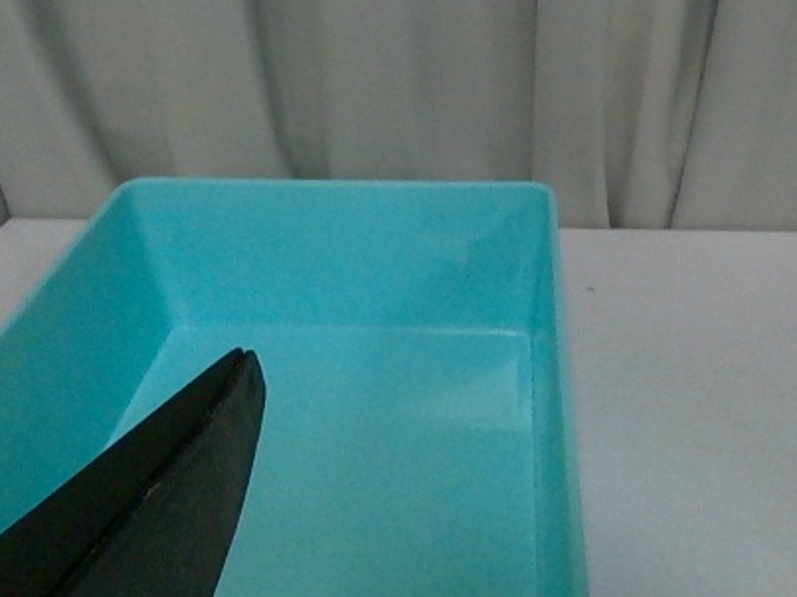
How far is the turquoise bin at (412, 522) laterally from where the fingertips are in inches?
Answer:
Close to 1.9in left.
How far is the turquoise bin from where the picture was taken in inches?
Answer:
14.5in.
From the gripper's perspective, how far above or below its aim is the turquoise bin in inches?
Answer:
Looks like 9.8in down.
